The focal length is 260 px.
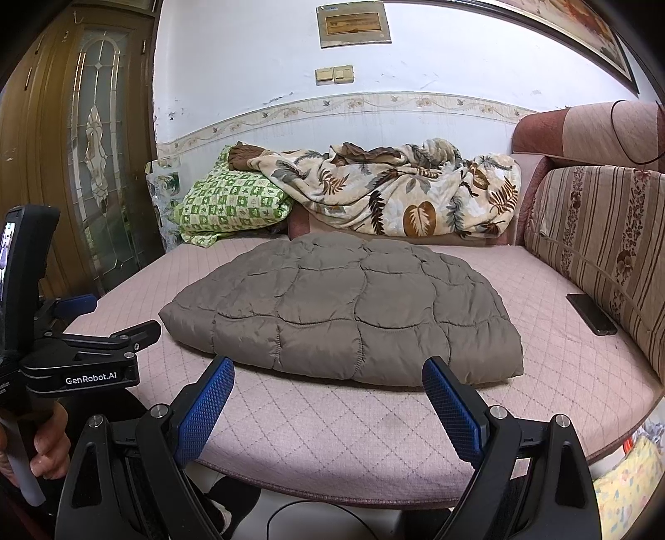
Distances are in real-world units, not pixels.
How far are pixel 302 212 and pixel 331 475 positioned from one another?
31.63 inches

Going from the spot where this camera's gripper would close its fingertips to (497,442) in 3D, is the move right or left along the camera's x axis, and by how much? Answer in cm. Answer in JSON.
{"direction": "right", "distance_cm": 5.0}

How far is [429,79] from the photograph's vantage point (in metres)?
0.774

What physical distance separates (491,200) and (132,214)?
1596 mm

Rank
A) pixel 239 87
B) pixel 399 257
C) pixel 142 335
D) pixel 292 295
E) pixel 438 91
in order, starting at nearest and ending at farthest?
pixel 142 335 < pixel 292 295 < pixel 399 257 < pixel 438 91 < pixel 239 87

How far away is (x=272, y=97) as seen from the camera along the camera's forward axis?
940 mm

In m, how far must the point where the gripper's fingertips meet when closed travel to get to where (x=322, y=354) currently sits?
0.153

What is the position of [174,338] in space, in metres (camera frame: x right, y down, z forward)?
(-0.249, 0.086, 0.353)

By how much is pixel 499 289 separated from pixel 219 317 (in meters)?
0.544

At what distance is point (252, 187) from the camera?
804mm

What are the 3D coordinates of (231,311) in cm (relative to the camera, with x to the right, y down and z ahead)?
(-13.1, 3.4, 32.5)

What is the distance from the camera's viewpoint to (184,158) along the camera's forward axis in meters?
1.140

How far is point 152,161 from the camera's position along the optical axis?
36.81 inches

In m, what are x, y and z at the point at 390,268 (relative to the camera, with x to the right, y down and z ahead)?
(0.088, -0.025, 0.357)

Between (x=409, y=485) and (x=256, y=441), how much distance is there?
6.73 inches

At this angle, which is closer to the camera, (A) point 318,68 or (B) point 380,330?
(B) point 380,330

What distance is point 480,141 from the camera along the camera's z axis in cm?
84.9

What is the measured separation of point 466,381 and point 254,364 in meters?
0.261

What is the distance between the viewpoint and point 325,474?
208mm

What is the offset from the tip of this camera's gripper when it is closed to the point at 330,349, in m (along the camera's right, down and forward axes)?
(0.000, 0.034, 0.145)

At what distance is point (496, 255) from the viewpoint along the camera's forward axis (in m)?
0.655

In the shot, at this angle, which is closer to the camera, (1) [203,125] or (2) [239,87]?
(2) [239,87]

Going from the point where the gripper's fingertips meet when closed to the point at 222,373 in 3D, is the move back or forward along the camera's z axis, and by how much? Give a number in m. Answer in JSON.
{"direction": "back", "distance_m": 0.030}

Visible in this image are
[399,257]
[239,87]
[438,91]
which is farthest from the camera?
[239,87]

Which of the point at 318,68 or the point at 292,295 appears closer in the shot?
the point at 292,295

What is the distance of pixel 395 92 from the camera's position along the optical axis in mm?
843

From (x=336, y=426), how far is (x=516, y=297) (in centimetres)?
45.0
